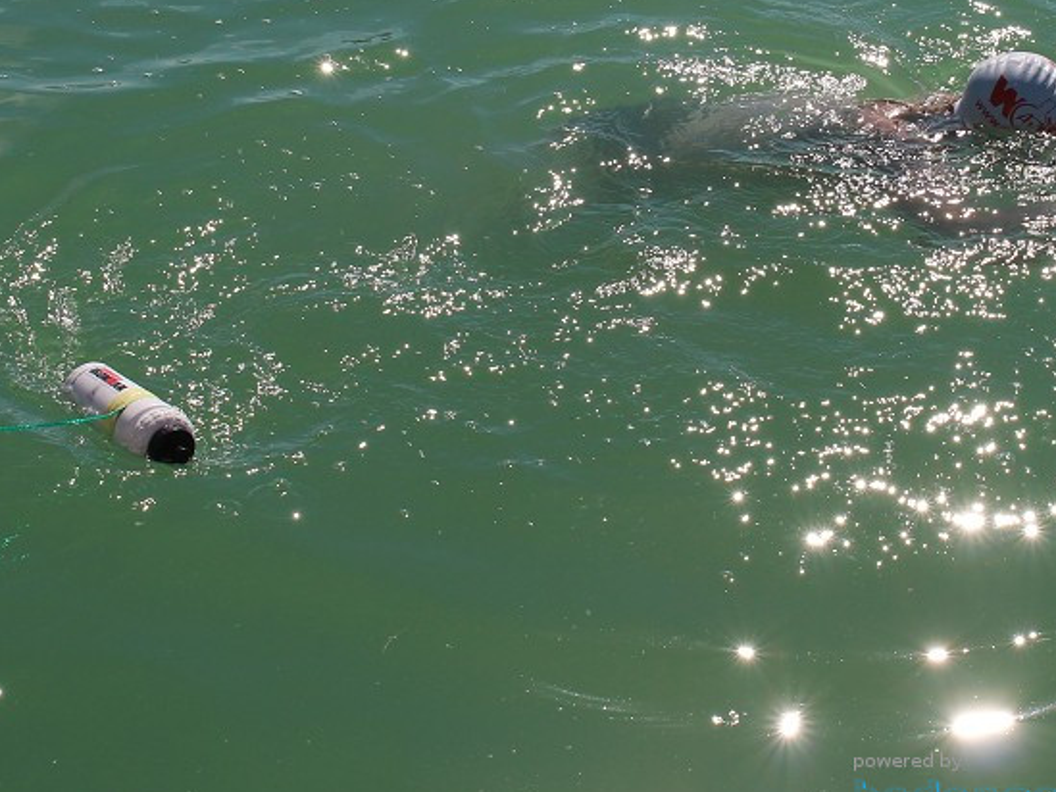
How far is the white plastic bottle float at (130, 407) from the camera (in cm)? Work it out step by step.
Edge pixels: (66, 377), (195, 455)
True span ≈ 40.7 cm
Apparent span = √((195 − 66)² + (455 − 377)²) = 151 px
Focal length ≈ 1820 px
Depth = focal length × true span ÷ apparent span = 1820 × 40.7 ÷ 151 = 490.6 cm
